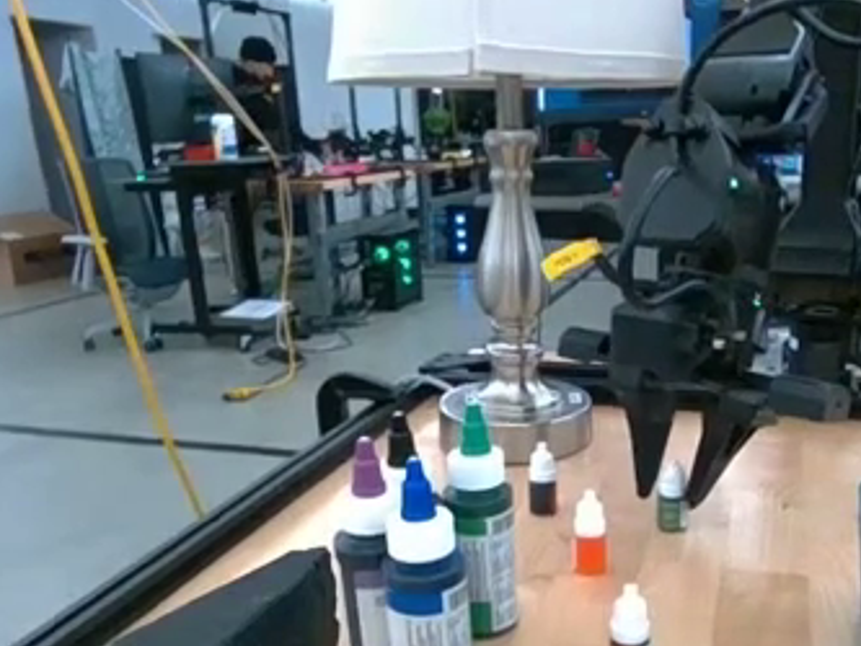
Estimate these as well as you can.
Input: Suppose the frame gets spun around a half turn. Would the lamp then be to the left or right of the small bottle located at (629, 626)?
Output: right
Input: Which side of centre, left or right, is the only one the small bottle located at (629, 626) is present in?
Output: right
